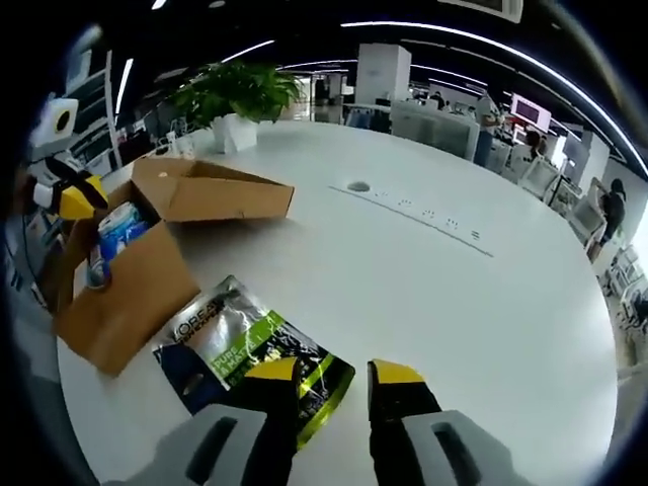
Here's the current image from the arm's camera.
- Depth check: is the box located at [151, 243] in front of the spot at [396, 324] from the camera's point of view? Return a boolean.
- true
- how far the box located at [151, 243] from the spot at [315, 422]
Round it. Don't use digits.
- eighteen centimetres
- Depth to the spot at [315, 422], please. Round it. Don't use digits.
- twelve centimetres
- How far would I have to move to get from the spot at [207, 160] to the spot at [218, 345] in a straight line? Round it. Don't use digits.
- fifty-nine centimetres
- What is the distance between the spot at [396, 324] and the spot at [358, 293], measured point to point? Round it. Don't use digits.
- five centimetres
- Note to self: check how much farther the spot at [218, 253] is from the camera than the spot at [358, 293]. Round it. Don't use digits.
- three centimetres
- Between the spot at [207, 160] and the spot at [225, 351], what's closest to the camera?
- the spot at [225, 351]
